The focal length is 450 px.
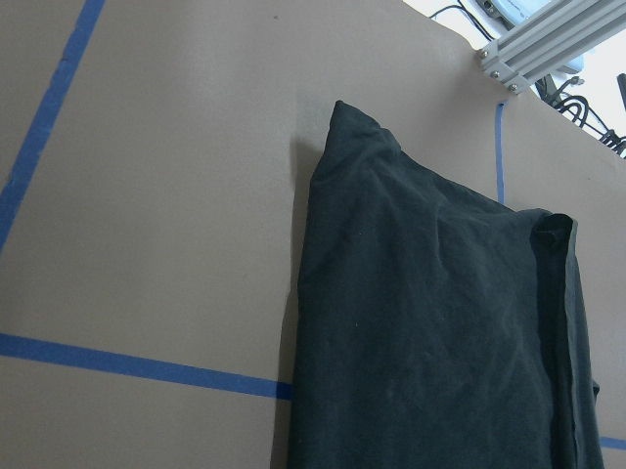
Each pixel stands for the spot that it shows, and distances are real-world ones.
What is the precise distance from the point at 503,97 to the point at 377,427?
409mm

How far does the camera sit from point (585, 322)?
0.46 m

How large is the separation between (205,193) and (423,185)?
19.3 cm

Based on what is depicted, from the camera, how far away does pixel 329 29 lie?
1.324 feet

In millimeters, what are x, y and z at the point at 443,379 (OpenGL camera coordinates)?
(98, -108, -344)

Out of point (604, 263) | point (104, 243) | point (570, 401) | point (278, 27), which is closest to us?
point (104, 243)

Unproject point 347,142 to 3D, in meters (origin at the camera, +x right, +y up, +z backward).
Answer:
(0.026, 0.071, -0.341)

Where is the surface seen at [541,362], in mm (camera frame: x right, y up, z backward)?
(207, -114, -412)

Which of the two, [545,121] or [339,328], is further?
[545,121]

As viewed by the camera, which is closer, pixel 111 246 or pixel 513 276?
pixel 111 246

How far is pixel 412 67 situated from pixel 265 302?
293mm

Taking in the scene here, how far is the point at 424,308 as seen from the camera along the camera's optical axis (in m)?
0.35

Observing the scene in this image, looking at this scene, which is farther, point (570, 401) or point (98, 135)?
point (570, 401)

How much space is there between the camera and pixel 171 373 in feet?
0.83

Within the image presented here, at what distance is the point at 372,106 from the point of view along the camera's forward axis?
0.41m

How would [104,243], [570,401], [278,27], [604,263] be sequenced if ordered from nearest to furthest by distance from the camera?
[104,243] < [278,27] < [570,401] < [604,263]

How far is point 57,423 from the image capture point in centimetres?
21.9

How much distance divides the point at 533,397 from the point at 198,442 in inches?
11.32

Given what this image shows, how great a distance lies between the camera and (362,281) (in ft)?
1.08

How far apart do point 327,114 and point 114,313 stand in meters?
0.23

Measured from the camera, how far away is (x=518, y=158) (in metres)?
0.52

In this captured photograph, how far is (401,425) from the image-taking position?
0.32m

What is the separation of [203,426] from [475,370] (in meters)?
0.22
